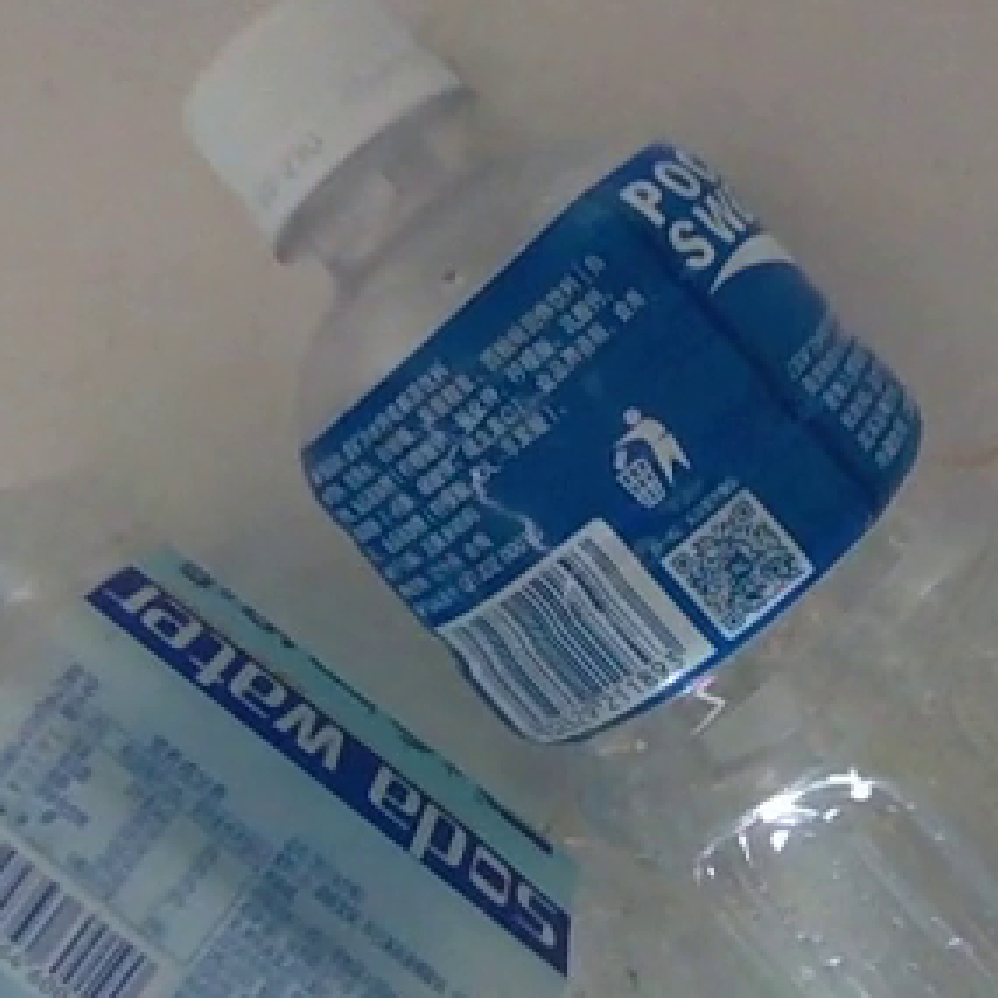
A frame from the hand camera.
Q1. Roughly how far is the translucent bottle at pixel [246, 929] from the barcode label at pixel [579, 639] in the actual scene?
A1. 5.3 cm

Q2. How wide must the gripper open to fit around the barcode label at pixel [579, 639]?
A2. 1.8 cm

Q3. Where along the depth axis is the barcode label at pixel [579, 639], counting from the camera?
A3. 14.5 cm

